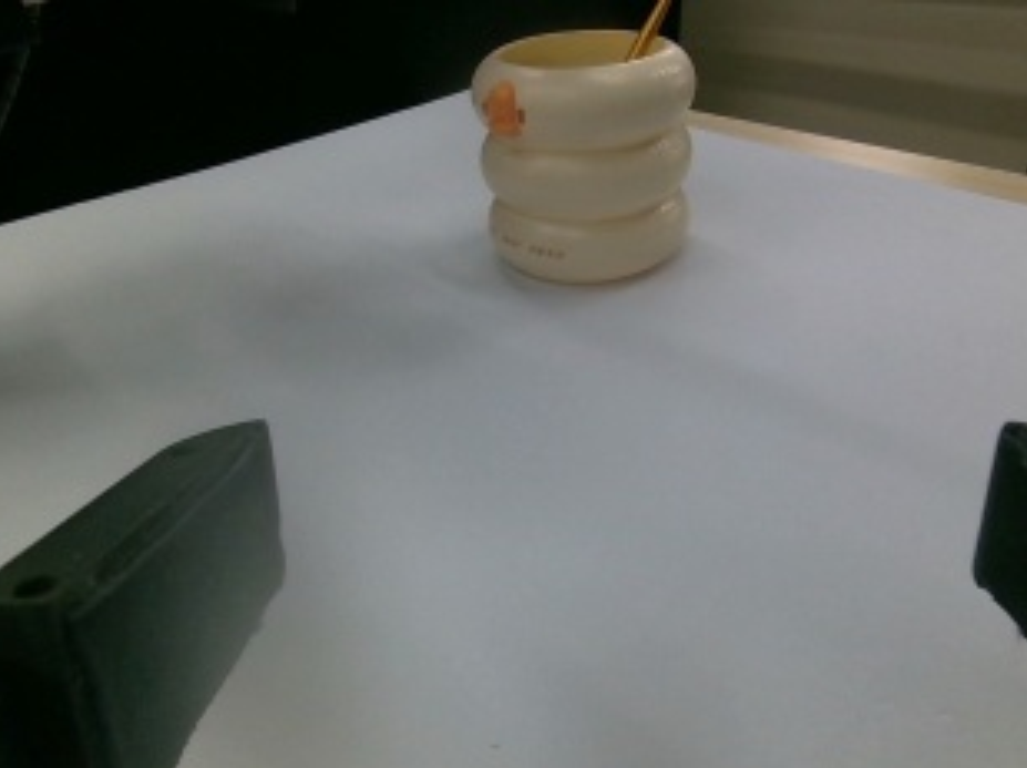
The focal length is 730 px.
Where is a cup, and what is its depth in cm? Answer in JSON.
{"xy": [589, 151], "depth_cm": 31.0}
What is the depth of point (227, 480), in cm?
7.6
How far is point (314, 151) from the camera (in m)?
0.565
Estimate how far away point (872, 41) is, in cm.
140.3
